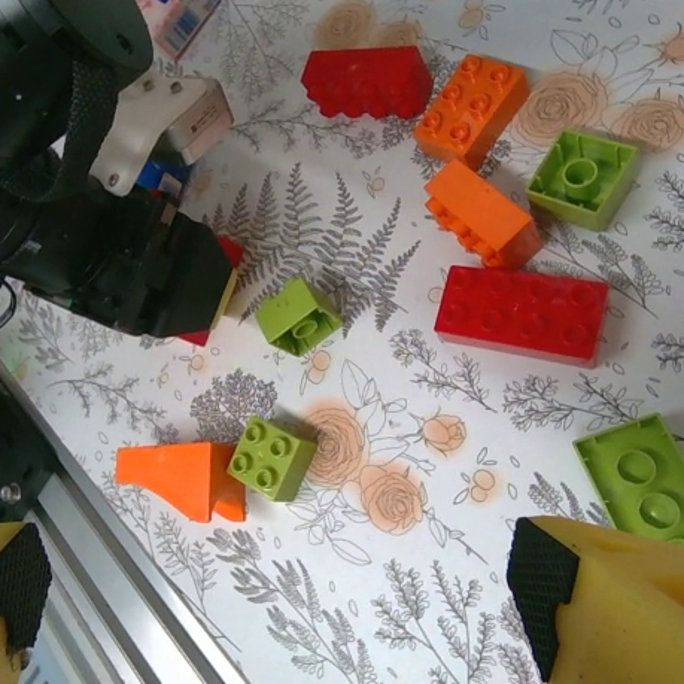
**Suppose the orange lego seen at x=485, y=94 stays put and the gripper edges left from the camera's view. Does the gap between them shrink?**
No.

**If this image were projected onto a see-through screen, is the orange lego seen at x=485, y=94 on the left or right for viewers on the projector's side?**
Right.

